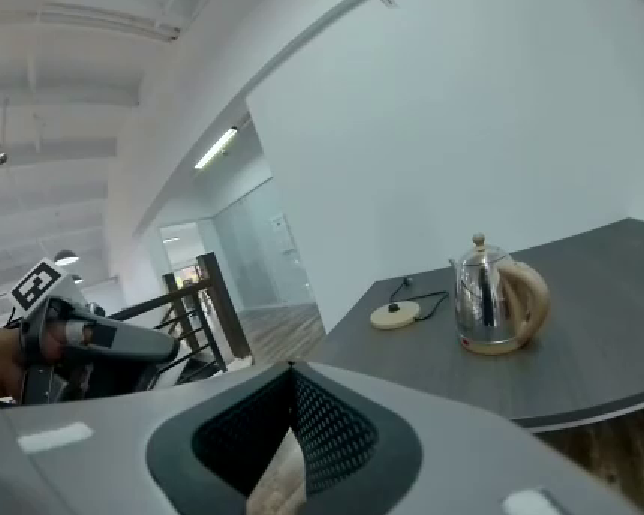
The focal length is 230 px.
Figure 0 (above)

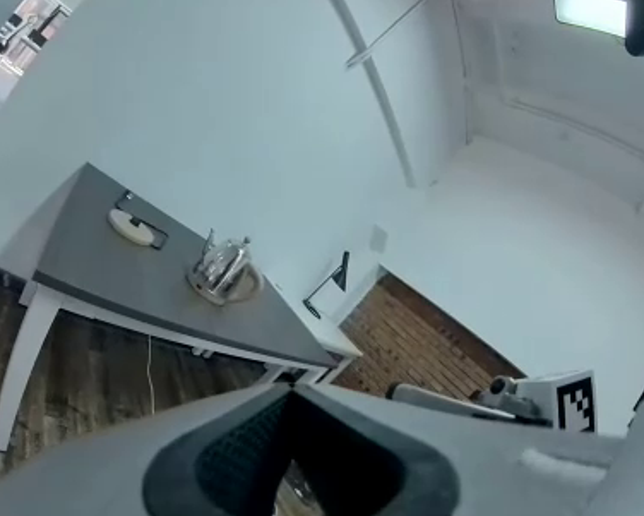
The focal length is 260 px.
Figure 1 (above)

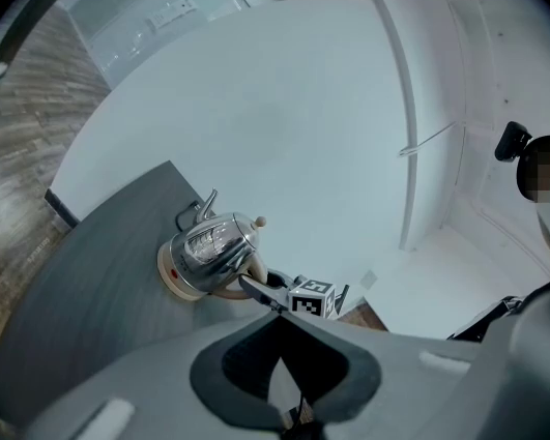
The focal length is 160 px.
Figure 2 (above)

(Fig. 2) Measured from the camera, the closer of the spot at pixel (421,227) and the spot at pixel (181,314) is the spot at pixel (181,314).
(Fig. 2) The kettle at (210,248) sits twenty-nine centimetres from the camera.
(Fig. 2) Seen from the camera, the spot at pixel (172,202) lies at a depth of forty-five centimetres.
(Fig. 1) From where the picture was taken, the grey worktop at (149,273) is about fifty-six centimetres away.
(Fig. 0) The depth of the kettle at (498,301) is thirty-seven centimetres.
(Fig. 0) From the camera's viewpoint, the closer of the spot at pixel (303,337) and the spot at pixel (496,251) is the spot at pixel (496,251).
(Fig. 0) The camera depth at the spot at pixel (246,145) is three hundred seventy-three centimetres.
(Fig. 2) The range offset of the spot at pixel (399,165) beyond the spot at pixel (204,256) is sixty-seven centimetres.
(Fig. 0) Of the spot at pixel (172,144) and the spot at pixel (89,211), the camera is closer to the spot at pixel (172,144).
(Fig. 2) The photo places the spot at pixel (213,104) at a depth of fifty-four centimetres.
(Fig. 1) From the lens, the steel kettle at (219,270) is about seventy-four centimetres away.
